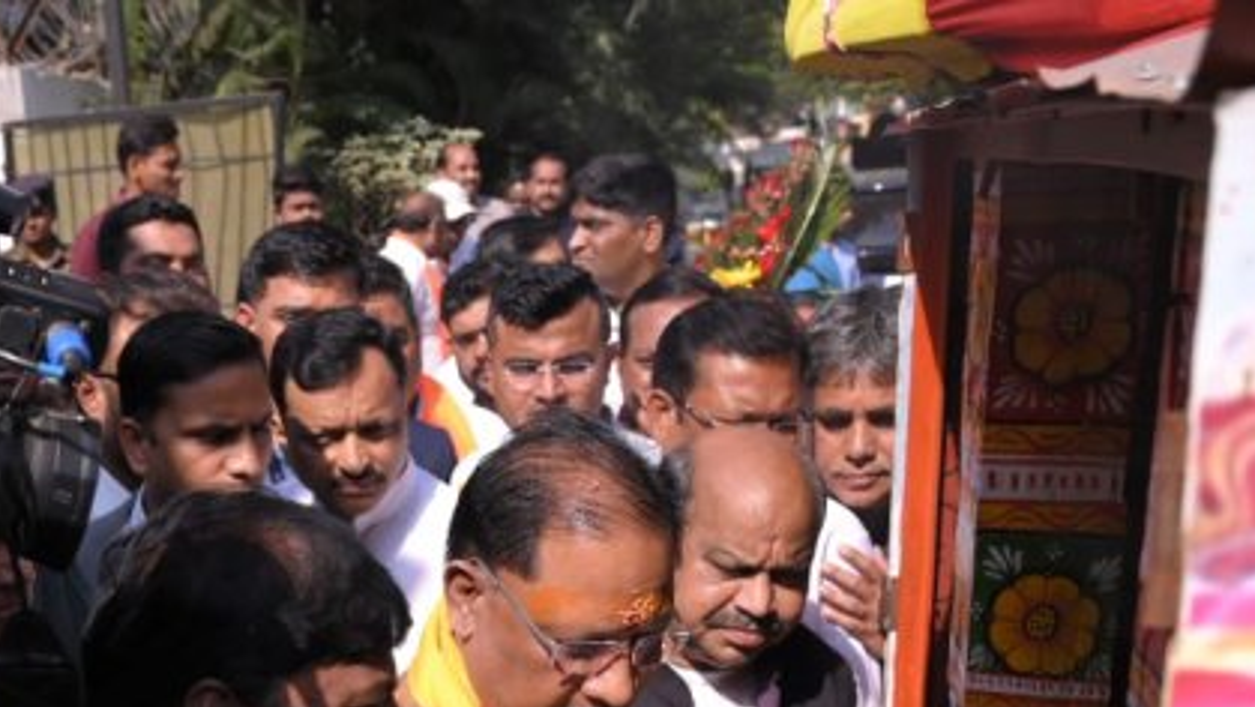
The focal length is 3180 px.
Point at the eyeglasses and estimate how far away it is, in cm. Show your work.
Pixel: (585, 651)
Edges: (474, 564), (654, 669)
Apparent size = √((654 - 474)² + (669 - 564)²) = 208 px
Real size ≈ 19.0 cm
Depth = focal length × real size / apparent size = 3180 × 19.0 / 208 = 290.5 cm
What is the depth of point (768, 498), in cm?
338.7
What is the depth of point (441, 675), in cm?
297.2
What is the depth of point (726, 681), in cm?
347.9
